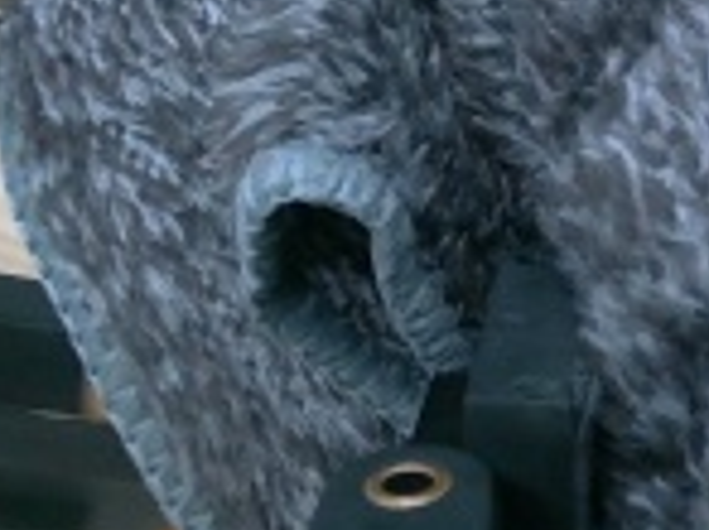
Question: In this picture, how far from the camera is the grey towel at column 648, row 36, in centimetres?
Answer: The camera is 8.2 cm from the grey towel at column 648, row 36.

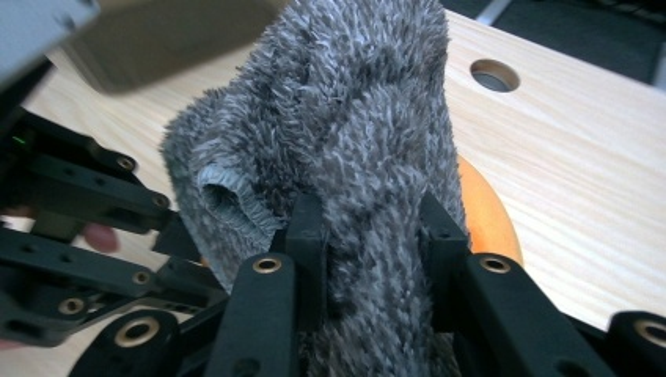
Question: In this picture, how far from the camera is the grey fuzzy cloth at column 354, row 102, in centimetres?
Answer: The camera is 8.7 cm from the grey fuzzy cloth at column 354, row 102.

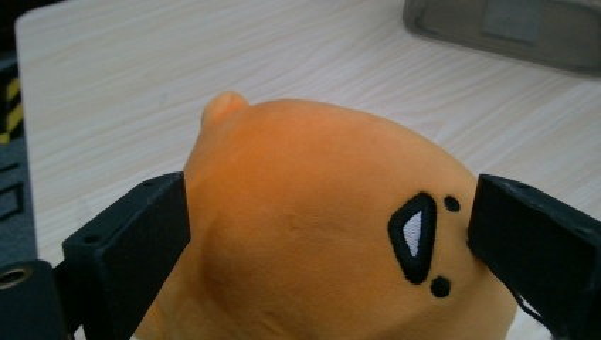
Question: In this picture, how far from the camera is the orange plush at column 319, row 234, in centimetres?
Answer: The camera is 8.8 cm from the orange plush at column 319, row 234.

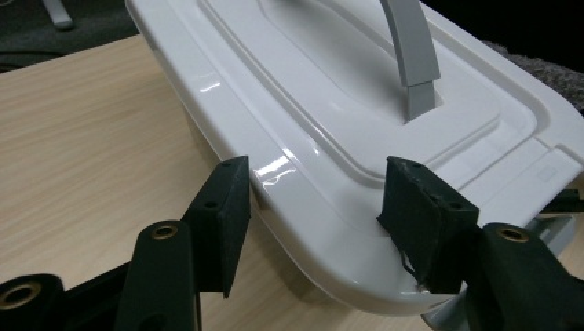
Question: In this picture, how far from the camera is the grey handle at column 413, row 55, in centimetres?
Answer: The camera is 17.0 cm from the grey handle at column 413, row 55.

